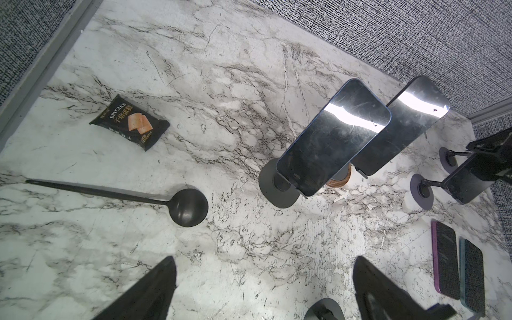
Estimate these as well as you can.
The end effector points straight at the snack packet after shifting 18.1 cm to the left and 2.9 cm up.
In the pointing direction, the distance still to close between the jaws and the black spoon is 12.8 cm.
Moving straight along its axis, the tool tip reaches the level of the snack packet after 17.6 cm.
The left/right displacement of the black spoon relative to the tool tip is 9.8 cm to the left.
